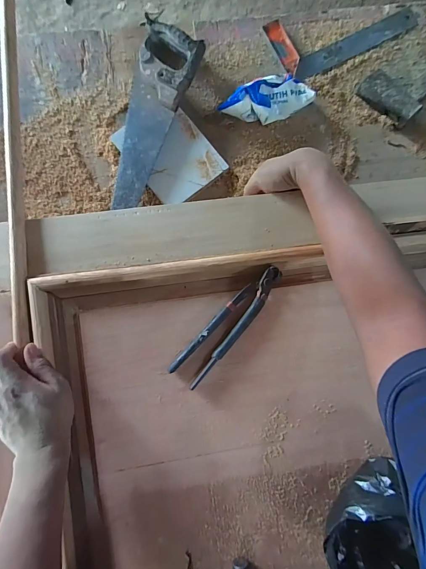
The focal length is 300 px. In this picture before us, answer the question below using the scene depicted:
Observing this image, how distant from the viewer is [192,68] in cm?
54.5

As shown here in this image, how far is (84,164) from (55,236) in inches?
7.20

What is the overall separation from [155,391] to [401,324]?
340 mm

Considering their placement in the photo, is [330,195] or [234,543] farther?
[234,543]

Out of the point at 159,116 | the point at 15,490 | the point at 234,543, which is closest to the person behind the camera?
the point at 15,490

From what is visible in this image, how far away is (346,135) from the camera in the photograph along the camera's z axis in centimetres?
58.3

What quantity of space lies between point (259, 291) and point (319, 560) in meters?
0.42

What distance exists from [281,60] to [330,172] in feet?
1.09

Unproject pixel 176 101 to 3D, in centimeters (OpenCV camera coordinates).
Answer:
(-6.2, -31.7, 53.7)

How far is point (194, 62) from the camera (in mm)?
543

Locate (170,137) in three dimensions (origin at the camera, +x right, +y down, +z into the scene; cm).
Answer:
(-7.4, -25.9, 54.6)

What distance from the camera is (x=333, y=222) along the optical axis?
1.258ft

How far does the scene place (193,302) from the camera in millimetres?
466

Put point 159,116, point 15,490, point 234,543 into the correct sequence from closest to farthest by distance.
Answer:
point 15,490
point 234,543
point 159,116

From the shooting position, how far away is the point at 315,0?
1.55 m

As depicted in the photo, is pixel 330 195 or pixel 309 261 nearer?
pixel 330 195

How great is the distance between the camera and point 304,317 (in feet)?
1.53

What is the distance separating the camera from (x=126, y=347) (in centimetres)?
45.9

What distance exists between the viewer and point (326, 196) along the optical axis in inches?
15.48

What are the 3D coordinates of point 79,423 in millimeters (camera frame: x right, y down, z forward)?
(-198, 207, 460)

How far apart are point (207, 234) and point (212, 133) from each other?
0.24m

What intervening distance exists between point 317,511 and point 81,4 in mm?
2190

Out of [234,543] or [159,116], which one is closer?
[234,543]
